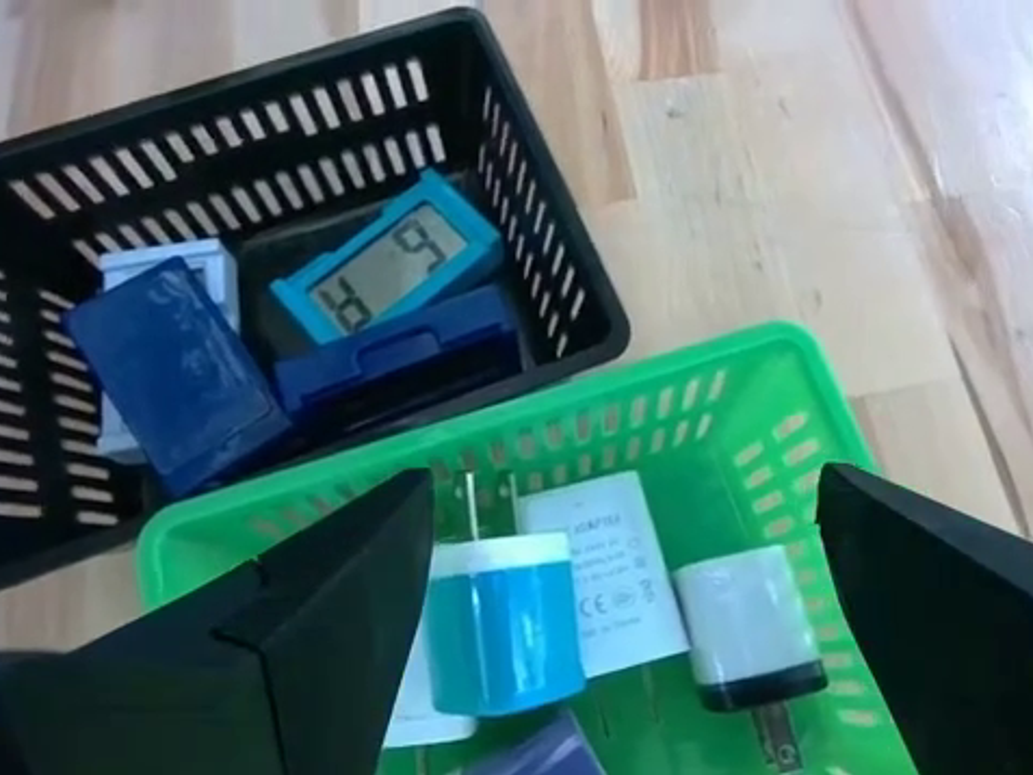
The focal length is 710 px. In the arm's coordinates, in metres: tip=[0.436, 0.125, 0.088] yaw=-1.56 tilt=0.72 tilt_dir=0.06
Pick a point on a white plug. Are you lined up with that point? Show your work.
White plug: pixel (746, 628)
Spot straight below the gripper: (632, 558)
Error right in the image ~ 0.026 m
Error up in the image ~ -0.016 m
Image right, in the arm's axes = (cos(yaw), sin(yaw)) = (cos(-1.56), sin(-1.56)) = (0.011, -1.000)
Image up, in the arm's axes = (-sin(yaw), cos(yaw)) = (1.000, 0.011)
Move = error right * image right + error up * image up = 0.026 * (0.011, -1.000) + (-0.016) * (1.000, 0.011) = (-0.016, -0.026) m
New position = tip + move = (0.436, 0.125) + (-0.016, -0.026) = (0.420, 0.099) m
Distance to move = sqrt((-0.016)**2 + (-0.026)**2) = 0.031 m
Lined up (within 0.02 m)? 0.031 >= 0.02, so no
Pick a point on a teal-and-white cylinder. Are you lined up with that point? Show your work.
Teal-and-white cylinder: pixel (503, 624)
Spot straight below the gripper: (632, 558)
Error right in the image ~ -0.027 m
Error up in the image ~ -0.016 m
Image right, in the arm's axes = (cos(yaw), sin(yaw)) = (cos(-1.56), sin(-1.56)) = (0.011, -1.000)
Image up, in the arm's axes = (-sin(yaw), cos(yaw)) = (1.000, 0.011)
Move = error right * image right + error up * image up = -0.027 * (0.011, -1.000) + (-0.016) * (1.000, 0.011) = (-0.016, 0.027) m
New position = tip + move = (0.436, 0.125) + (-0.016, 0.027) = (0.420, 0.152) m
Distance to move = sqrt((-0.016)**2 + 0.027**2) = 0.031 m
Lined up (within 0.02 m)? 0.031 >= 0.02, so no
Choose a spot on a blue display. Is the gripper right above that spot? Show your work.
Blue display: pixel (388, 273)
Spot straight below the gripper: (632, 558)
Error right in the image ~ -0.070 m
Error up in the image ~ 0.085 m
Image right, in the arm's axes = (cos(yaw), sin(yaw)) = (cos(-1.56), sin(-1.56)) = (0.011, -1.000)
Image up, in the arm's axes = (-sin(yaw), cos(yaw)) = (1.000, 0.011)
Move = error right * image right + error up * image up = -0.070 * (0.011, -1.000) + 0.085 * (1.000, 0.011) = (0.084, 0.071) m
New position = tip + move = (0.436, 0.125) + (0.084, 0.071) = (0.520, 0.196) m
Distance to move = sqrt(0.084**2 + 0.071**2) = 0.110 m
Lined up (within 0.02 m)? 0.110 >= 0.02, so no
